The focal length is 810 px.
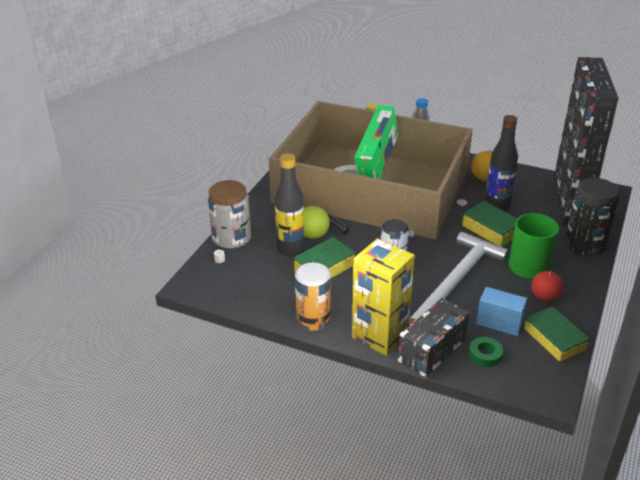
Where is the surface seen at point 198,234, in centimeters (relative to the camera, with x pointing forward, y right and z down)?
(301.8, -45.3, -2.1)

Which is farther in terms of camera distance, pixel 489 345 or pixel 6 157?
pixel 6 157

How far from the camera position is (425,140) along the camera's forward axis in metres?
1.993

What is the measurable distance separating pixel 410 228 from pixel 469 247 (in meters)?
0.137

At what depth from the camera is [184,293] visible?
164.8 centimetres

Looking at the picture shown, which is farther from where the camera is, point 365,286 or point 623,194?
point 623,194

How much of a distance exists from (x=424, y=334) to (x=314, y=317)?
8.50 inches

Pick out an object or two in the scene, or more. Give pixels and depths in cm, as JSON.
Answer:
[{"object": "mug", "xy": [532, 249], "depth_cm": 163.5}]

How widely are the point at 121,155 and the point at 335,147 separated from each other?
1.642 metres

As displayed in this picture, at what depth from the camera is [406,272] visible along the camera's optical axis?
1.431 meters

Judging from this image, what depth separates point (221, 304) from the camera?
1621 millimetres

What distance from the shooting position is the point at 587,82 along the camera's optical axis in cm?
167.7

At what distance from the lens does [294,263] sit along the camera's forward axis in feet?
5.543

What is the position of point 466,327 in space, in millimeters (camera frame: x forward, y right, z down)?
(1515, 274, 164)

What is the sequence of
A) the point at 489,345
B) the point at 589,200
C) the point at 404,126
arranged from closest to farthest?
1. the point at 489,345
2. the point at 589,200
3. the point at 404,126

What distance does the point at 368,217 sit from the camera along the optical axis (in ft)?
5.979

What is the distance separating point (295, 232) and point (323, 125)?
470 mm

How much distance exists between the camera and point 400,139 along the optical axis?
2.018 metres
